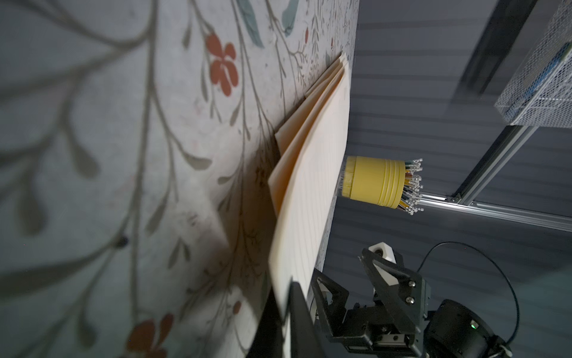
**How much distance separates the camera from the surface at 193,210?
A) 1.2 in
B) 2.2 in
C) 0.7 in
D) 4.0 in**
B

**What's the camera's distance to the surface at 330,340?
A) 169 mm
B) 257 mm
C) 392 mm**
B

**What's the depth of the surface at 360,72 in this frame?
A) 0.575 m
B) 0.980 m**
A

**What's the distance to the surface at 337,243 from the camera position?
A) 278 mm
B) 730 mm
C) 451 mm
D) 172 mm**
B

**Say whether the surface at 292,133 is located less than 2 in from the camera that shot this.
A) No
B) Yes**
A

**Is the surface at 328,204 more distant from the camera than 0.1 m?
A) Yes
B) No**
A

